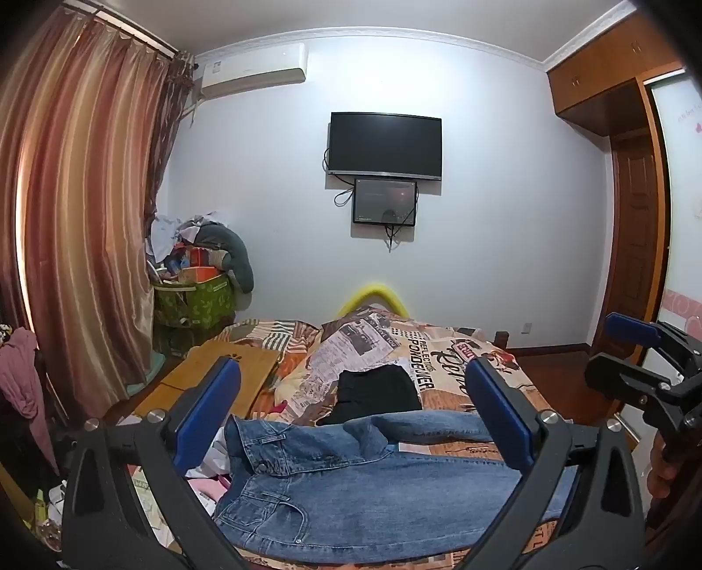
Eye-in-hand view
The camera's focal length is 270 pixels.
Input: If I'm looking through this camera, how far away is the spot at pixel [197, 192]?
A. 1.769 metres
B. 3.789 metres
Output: A
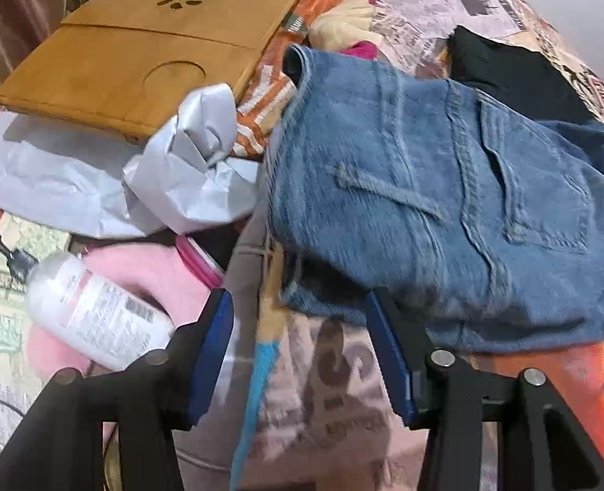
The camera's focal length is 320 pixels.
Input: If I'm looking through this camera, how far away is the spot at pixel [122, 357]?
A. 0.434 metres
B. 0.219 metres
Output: B
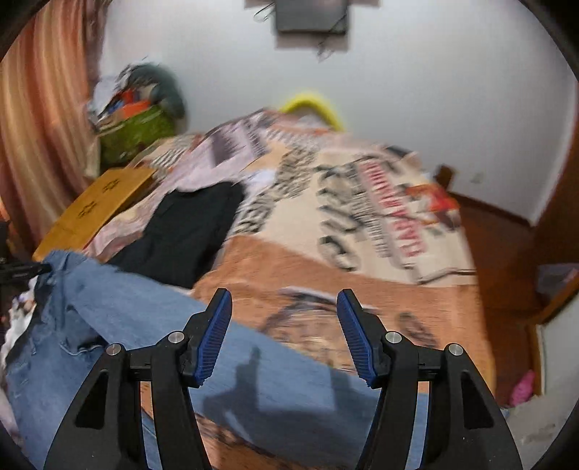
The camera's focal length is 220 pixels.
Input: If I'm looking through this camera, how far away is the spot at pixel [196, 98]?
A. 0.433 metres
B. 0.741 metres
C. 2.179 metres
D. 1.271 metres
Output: D
